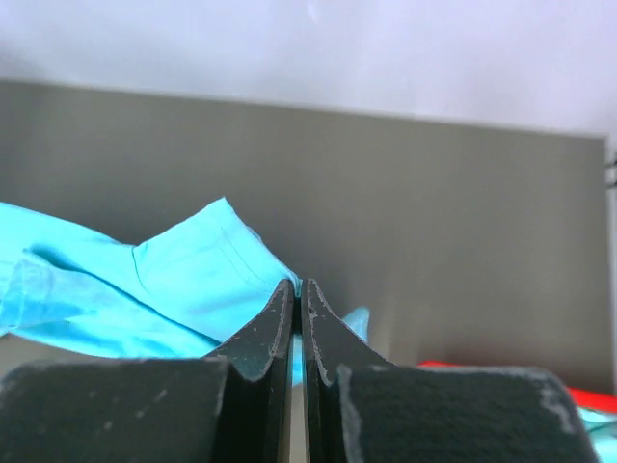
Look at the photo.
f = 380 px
Q: Find the real distance, not the image one, between the spot at (252, 183) and the spot at (328, 330). Give it in cm.
A: 43.2
Q: What is the Euclidean distance between the spot at (391, 25) and the spot at (169, 28), in cm?
A: 25.4
Q: Please report how much more distance separates the camera from the spot at (391, 25) than from the spot at (328, 330). Give it in cm.
A: 28.6
Q: Does the camera see the spot at (144, 109) at a greater distance than the spot at (486, 108)? Answer yes or no.
A: yes
